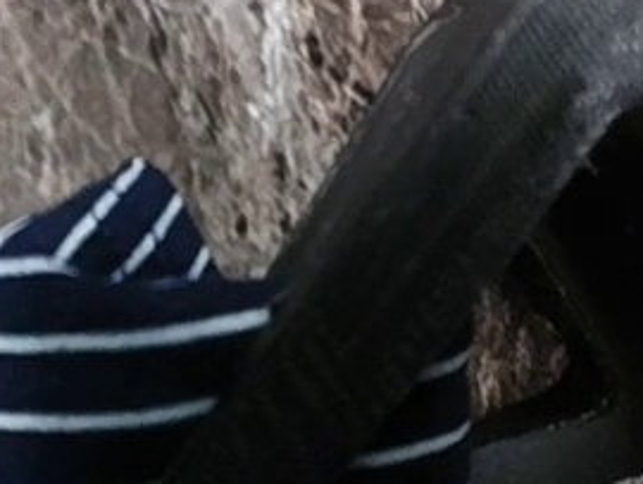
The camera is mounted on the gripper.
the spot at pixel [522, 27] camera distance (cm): 4.8
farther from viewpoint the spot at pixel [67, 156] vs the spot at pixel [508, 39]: spot at pixel [67, 156]
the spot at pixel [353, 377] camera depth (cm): 5.4
